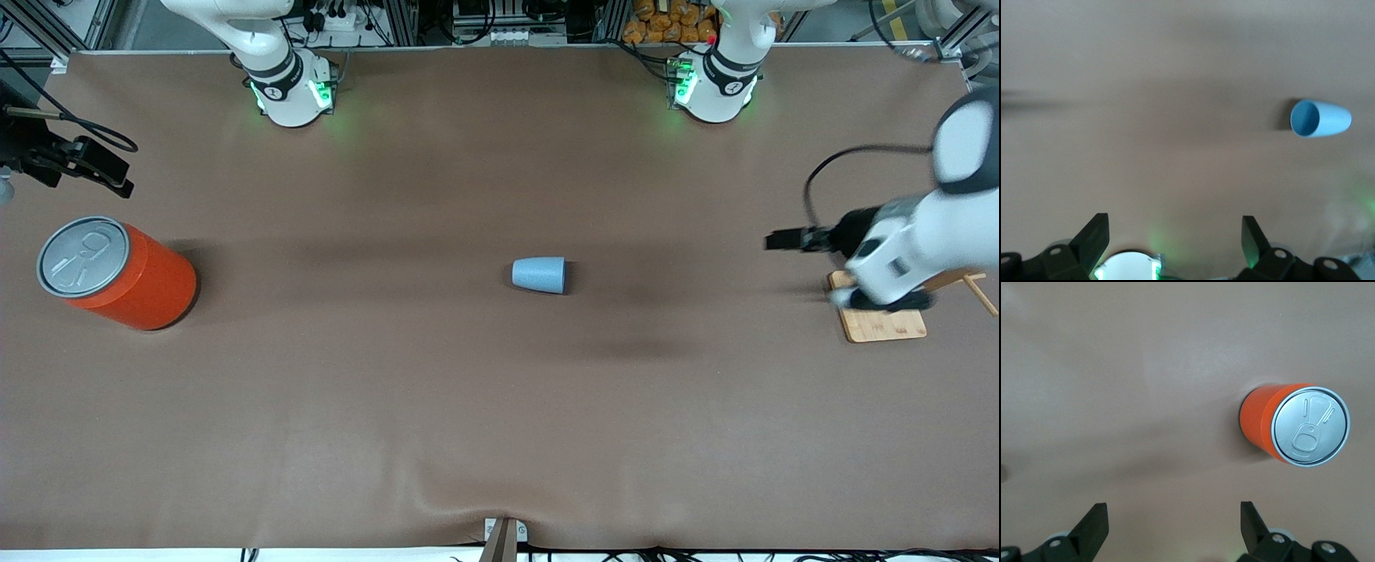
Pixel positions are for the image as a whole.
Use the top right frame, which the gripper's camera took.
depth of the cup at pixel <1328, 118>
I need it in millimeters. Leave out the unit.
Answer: 452
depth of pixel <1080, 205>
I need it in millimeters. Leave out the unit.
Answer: 526
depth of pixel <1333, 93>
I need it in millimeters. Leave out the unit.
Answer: 507
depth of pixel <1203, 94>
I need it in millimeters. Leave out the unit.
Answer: 447
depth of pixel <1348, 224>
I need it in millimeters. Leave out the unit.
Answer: 791
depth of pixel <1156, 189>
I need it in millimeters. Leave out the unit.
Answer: 545
